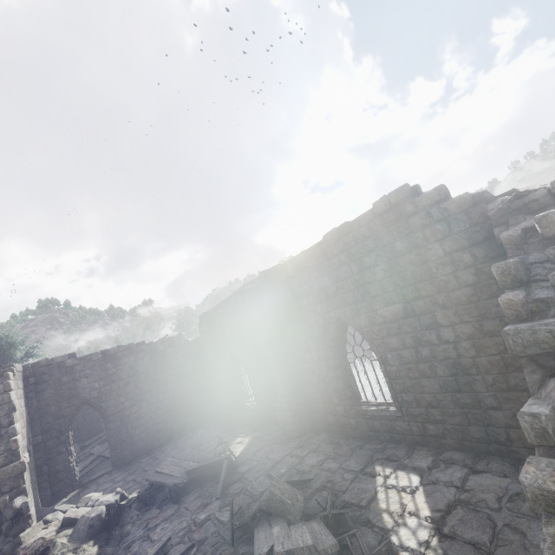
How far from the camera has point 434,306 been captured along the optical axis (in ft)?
23.5

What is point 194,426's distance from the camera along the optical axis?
60.5ft

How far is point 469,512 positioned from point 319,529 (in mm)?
2946

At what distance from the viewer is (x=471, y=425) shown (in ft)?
22.7

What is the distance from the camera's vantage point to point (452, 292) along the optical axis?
684 centimetres

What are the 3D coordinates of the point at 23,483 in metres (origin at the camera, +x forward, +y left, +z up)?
(9.78, 8.94, -7.26)

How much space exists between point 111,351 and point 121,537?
10466 millimetres

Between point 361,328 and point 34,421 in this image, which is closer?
point 361,328

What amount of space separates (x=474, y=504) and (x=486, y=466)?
1270 mm

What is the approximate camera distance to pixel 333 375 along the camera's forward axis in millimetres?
10180

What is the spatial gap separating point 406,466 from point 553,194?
7.13m

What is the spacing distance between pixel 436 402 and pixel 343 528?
12.5 feet

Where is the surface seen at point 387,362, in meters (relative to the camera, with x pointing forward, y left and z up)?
(8.38, -3.31, -2.55)

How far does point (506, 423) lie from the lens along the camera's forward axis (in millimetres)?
6383

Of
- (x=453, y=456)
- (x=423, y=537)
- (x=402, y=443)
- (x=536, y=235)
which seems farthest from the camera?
(x=402, y=443)

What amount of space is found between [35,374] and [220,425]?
10416 millimetres

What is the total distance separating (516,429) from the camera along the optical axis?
6.25 metres

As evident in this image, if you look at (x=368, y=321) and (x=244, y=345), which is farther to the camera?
(x=244, y=345)

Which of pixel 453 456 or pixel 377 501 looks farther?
pixel 453 456

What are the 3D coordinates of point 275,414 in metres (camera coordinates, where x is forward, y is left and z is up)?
(13.52, 0.11, -6.70)

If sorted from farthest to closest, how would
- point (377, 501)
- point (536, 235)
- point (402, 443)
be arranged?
point (402, 443), point (377, 501), point (536, 235)

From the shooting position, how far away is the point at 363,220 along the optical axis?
8.27 meters

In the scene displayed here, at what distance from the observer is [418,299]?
746 cm
